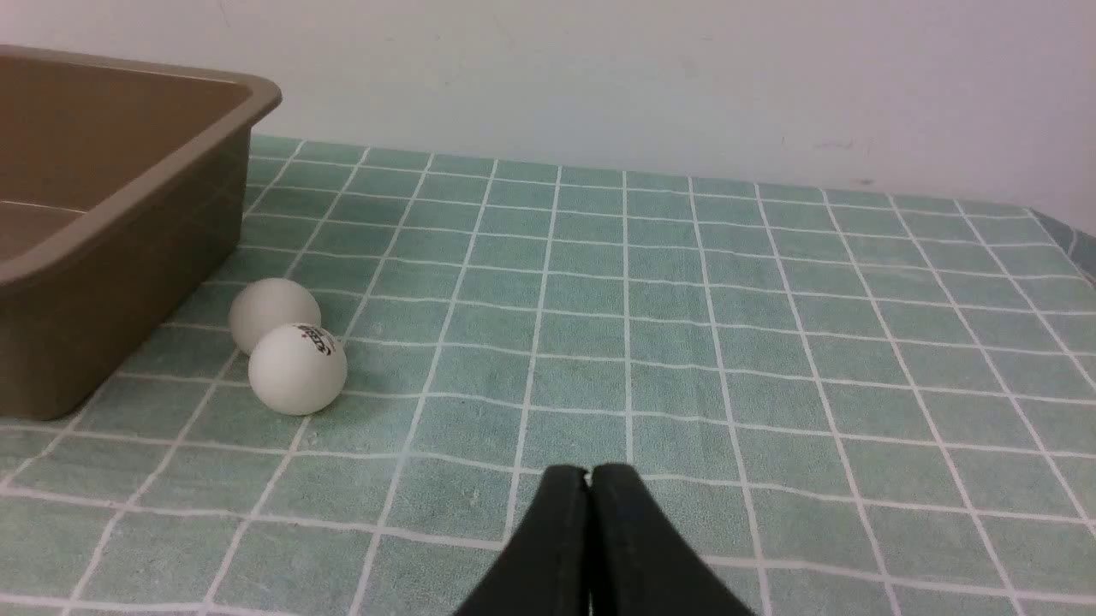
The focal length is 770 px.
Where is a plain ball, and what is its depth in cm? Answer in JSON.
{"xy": [274, 312], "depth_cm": 35.9}
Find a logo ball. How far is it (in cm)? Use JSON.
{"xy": [296, 369], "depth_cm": 32.9}
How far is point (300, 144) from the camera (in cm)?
59.3
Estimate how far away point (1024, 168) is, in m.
0.571
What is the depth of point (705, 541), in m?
0.302
